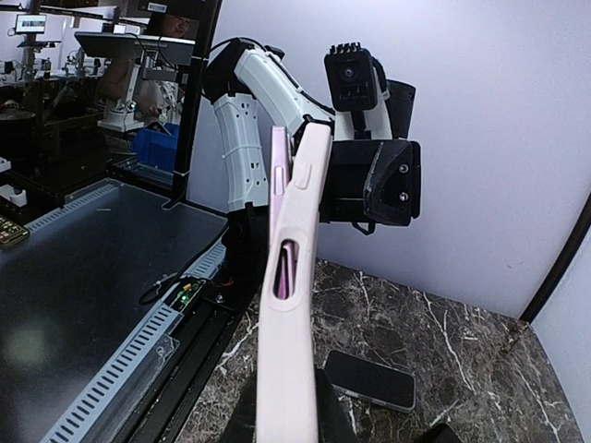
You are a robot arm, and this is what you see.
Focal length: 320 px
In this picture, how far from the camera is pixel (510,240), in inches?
Approximately 25.2 inches.
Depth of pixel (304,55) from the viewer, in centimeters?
Its depth is about 59.4 centimeters.
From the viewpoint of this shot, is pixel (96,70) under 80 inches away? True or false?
false
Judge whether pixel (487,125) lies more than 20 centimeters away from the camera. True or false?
true
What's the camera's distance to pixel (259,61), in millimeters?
Somewhere near 418 millimeters.
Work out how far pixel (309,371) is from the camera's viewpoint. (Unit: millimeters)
It's 60 millimeters away.
